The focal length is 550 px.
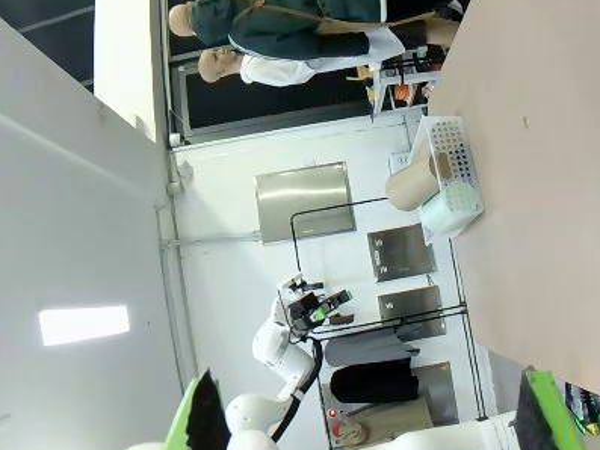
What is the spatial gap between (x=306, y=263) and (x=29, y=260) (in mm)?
2305

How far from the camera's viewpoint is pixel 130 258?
338.7 centimetres

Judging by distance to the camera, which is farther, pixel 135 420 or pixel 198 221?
pixel 198 221

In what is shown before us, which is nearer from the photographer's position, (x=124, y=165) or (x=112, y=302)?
(x=112, y=302)

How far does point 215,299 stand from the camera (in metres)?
4.205

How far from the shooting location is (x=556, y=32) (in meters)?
0.516

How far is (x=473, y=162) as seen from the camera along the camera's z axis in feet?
3.078

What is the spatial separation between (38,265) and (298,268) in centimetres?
220.8

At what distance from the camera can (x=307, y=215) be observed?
13.883 ft

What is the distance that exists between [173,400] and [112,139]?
1.819 meters

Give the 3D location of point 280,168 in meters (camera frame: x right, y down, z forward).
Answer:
(-0.158, -0.442, 4.283)

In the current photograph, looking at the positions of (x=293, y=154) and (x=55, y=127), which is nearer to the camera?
(x=55, y=127)

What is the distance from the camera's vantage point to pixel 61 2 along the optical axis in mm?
3755

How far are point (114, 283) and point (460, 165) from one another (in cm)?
261.9

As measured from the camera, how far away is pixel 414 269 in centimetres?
411.6

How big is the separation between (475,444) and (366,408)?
3165mm

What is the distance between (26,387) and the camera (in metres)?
2.066

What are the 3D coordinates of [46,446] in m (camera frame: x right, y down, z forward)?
(-1.136, 0.958, 2.103)

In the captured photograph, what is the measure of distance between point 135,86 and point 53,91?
1.280m

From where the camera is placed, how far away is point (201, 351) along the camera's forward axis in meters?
4.174

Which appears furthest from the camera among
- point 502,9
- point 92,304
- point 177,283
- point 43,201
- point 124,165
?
point 177,283

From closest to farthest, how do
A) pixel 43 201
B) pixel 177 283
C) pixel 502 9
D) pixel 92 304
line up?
1. pixel 502 9
2. pixel 43 201
3. pixel 92 304
4. pixel 177 283

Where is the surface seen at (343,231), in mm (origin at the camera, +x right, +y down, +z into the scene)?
(335, 53, 4204)
